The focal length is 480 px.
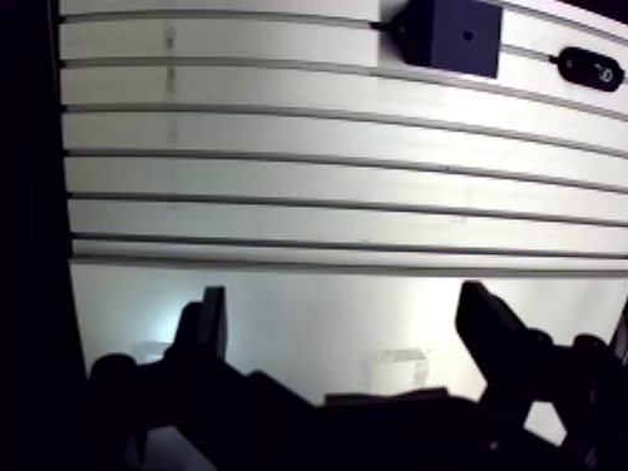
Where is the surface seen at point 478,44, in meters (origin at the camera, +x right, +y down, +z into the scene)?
(0.162, -0.183, 0.421)

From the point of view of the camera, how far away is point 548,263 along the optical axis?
2.003 ft

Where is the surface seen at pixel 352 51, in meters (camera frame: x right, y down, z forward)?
(0.044, -0.192, 0.478)

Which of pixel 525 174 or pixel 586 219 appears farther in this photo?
pixel 586 219

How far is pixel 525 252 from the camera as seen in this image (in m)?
0.599

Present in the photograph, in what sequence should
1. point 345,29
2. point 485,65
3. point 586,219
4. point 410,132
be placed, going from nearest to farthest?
point 485,65 → point 345,29 → point 410,132 → point 586,219

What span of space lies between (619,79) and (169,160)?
1.815ft

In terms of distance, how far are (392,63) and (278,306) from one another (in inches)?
12.12

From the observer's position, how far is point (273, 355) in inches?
23.47

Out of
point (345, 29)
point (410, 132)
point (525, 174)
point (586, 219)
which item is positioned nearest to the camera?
point (345, 29)

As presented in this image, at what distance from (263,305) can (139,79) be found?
294 mm

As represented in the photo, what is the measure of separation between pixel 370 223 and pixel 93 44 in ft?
1.201

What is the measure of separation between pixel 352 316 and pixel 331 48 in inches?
12.44

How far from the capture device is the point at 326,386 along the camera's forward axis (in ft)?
2.058

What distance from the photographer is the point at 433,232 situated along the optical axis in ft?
1.859

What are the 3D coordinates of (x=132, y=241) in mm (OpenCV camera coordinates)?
(-208, 6, 526)

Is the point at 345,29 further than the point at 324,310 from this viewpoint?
No

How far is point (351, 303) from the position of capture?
58.1 cm

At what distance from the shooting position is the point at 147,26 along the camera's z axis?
0.440 metres

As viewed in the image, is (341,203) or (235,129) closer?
(235,129)

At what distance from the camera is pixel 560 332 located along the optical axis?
0.643m

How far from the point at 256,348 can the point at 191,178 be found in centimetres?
22.8

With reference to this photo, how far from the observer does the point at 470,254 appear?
0.587 m
